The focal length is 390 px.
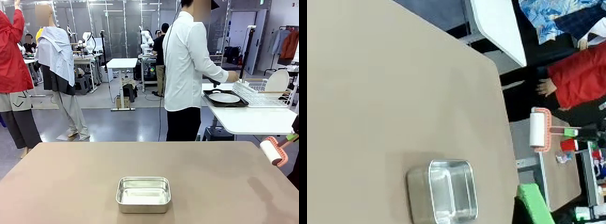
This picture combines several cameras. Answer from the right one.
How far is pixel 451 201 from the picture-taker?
755mm

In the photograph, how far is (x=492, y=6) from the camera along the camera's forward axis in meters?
1.564

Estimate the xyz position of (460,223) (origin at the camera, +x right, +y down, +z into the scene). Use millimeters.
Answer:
(11, 211, 715)

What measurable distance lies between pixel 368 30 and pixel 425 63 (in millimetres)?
201

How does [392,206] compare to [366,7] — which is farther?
[366,7]

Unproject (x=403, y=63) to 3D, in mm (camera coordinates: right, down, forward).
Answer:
(-105, -98, 770)

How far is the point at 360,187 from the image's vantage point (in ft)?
1.874

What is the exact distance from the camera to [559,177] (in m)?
2.459

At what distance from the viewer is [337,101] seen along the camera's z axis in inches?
22.29

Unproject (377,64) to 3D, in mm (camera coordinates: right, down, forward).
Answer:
(-140, -85, 684)

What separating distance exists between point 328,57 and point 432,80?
0.337 meters

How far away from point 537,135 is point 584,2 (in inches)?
46.13

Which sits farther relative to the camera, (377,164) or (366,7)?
(366,7)

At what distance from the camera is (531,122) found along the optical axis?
3.901 feet

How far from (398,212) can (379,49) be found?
29.8 cm

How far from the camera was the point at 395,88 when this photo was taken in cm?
72.5

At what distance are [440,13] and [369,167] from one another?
8.558 feet

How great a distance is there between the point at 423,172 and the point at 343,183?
0.529ft

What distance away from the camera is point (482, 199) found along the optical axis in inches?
38.25

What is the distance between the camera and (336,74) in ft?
1.892
